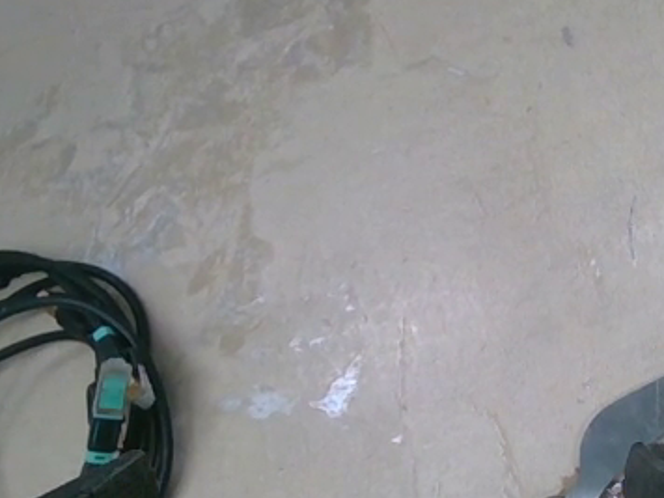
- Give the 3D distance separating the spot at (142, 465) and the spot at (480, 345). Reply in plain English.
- The spot at (142, 465) and the spot at (480, 345) are 218 millimeters apart.
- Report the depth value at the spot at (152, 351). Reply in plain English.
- Looking through the camera, the spot at (152, 351) is about 404 millimeters away.
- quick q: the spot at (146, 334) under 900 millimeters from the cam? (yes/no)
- yes
